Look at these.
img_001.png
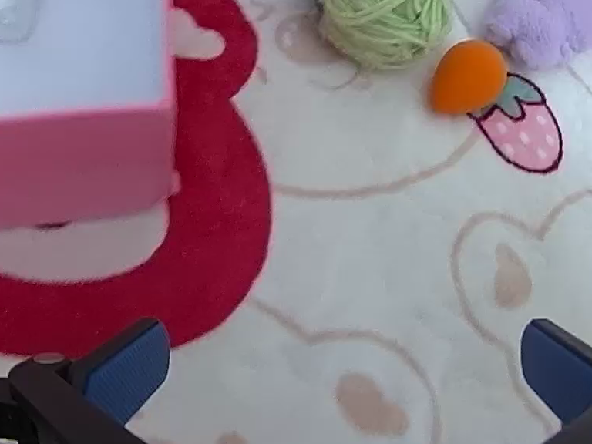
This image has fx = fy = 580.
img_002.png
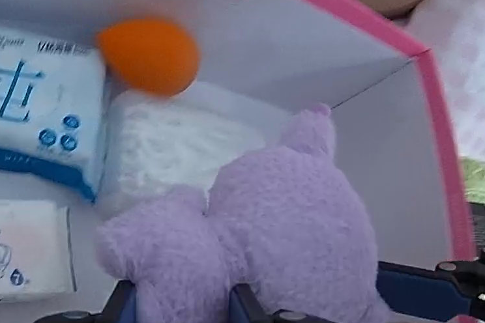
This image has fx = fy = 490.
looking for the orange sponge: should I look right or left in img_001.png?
Right

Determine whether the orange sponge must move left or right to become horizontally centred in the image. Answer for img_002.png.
Right

